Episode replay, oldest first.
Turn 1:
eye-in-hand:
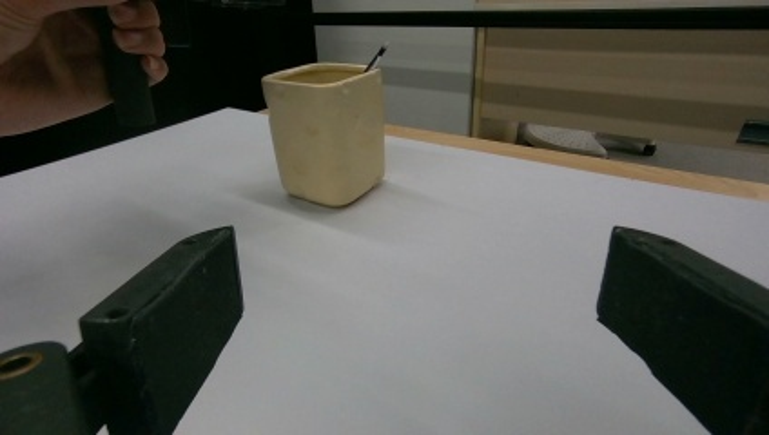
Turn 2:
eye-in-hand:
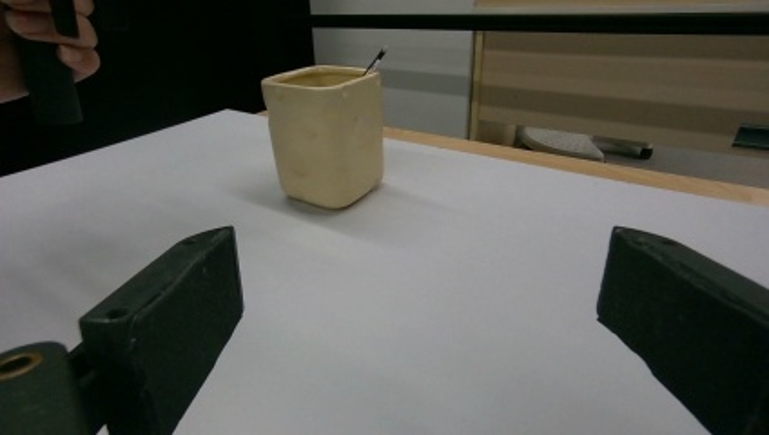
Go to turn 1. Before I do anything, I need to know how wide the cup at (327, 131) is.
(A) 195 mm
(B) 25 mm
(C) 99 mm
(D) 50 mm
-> C
